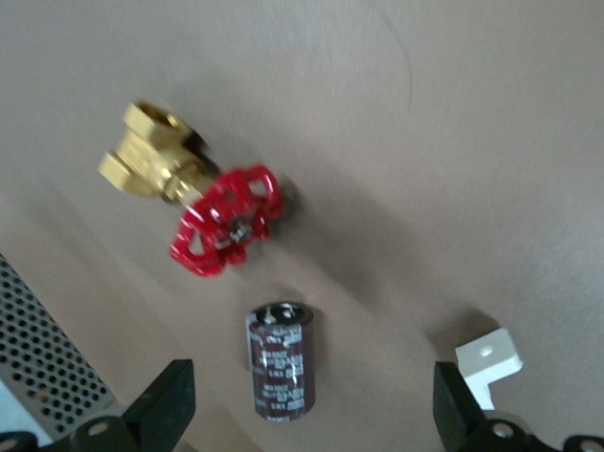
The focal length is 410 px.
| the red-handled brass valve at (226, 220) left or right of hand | Left |
